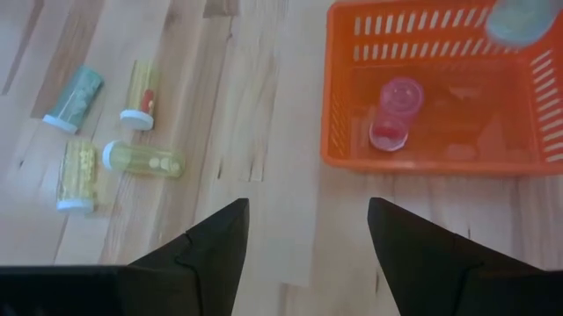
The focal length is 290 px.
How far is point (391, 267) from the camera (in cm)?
8.8
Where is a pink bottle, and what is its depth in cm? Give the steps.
Pixel: (401, 100)
Opposite edges: (379, 108), (413, 120)
Size in the image = √((413 - 379)² + (120 - 108)²) = 36 px
True size ≈ 2.0 cm
Distance from the camera = focal length · true size / size in the image = 290 · 2.0 / 36 = 16.1 cm
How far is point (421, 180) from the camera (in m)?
0.201
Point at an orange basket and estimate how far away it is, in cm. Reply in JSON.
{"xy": [486, 131], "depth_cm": 19.9}
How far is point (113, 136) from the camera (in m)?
0.268
